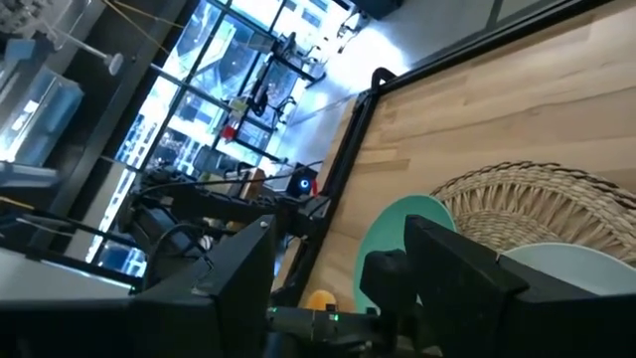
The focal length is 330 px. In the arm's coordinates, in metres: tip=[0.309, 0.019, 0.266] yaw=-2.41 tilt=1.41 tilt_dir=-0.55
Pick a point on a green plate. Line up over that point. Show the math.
Green plate: at (385, 234)
Going straight down, the gripper lands: right of the picture
Gap right in the picture ~ -0.225 m
Gap up in the picture ~ 0.265 m
Picture right, in the arm's axes = (cos(yaw), sin(yaw)) = (cos(-2.41), sin(-2.41)) = (-0.744, -0.668)
Picture up, in the arm's axes = (-sin(yaw), cos(yaw)) = (0.668, -0.744)
Move = gap right * picture right + gap up * picture up = -0.225 * (-0.744, -0.668) + 0.265 * (0.668, -0.744) = (0.344, -0.047) m
Goal = tip + move = (0.309, 0.019) + (0.344, -0.047) = (0.653, -0.028) m
Distance to move = sqrt(0.344**2 + (-0.047)**2) = 0.347 m
Lined up to begin with (within 0.02 m)? 0.347 >= 0.02, so no
